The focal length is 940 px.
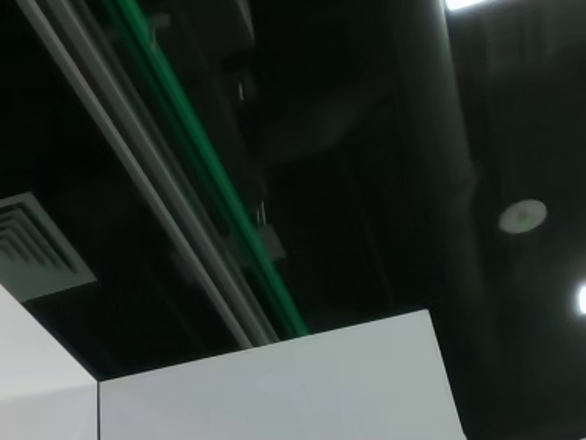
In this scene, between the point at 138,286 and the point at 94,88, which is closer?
the point at 94,88

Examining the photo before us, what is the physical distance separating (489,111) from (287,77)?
3.006 feet

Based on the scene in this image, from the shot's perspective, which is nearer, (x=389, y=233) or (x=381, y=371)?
(x=381, y=371)

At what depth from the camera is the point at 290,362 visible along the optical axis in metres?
1.07

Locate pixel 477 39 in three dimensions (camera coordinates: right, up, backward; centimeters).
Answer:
(67.0, 65.7, -345.0)

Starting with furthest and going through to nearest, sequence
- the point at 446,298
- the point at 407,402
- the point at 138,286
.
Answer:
the point at 446,298 → the point at 138,286 → the point at 407,402

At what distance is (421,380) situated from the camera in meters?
1.03

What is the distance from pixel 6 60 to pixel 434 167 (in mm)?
1746

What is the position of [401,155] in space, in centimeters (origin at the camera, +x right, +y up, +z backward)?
(43.2, 25.8, -374.0)

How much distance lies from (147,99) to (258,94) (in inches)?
18.06

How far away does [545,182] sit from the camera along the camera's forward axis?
13.725 ft

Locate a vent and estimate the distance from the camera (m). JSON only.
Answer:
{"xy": [10, 244], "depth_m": 3.372}

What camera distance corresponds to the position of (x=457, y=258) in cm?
435.7

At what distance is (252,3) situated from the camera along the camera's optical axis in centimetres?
307.7

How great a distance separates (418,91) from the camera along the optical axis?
345.5 centimetres

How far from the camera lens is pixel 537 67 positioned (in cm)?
360.6

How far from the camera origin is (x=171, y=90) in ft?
10.08

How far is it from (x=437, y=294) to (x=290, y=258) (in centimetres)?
81.8

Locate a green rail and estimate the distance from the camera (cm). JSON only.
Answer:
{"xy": [164, 98], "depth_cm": 308.6}
